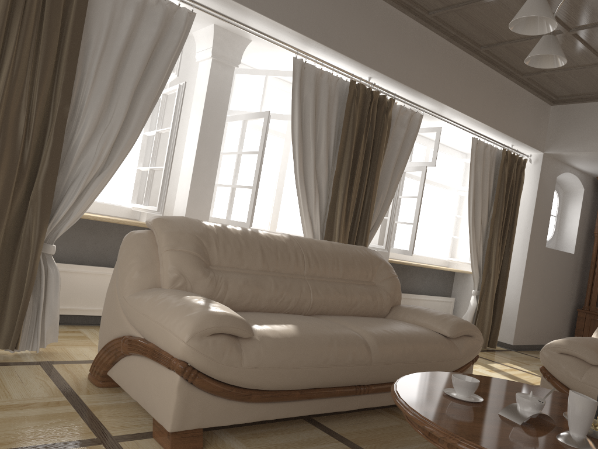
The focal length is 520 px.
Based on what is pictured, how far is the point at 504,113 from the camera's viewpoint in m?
5.38

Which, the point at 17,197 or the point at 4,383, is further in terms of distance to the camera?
the point at 17,197

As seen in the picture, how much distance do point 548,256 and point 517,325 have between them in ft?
3.22

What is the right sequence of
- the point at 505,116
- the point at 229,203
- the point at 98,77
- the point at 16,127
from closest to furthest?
the point at 16,127
the point at 98,77
the point at 229,203
the point at 505,116

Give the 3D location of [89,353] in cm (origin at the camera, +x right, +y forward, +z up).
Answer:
(-125, 308, -77)

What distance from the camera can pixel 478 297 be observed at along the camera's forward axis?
18.9 ft

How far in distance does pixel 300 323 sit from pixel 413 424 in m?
0.84

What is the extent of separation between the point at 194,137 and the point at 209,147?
13 cm

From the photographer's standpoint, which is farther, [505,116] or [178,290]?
[505,116]

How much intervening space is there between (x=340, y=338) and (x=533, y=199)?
14.3 ft

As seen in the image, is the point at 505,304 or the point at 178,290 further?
the point at 505,304

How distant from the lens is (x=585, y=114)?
5.68 m

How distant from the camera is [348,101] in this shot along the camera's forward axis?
4.15 m

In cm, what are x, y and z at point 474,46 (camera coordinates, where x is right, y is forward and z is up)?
(162, 477, 164)

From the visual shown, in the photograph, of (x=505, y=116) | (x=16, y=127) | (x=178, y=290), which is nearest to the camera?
(x=178, y=290)

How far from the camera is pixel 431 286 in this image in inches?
251

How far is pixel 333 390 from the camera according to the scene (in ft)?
8.14

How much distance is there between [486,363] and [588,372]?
1.94m

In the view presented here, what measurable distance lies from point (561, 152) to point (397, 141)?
2.38m

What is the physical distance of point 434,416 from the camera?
1706mm

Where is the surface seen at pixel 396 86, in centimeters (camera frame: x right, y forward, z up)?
(84, 447, 119)

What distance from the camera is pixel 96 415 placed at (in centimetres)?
221

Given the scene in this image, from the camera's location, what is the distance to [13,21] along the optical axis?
2.64 meters
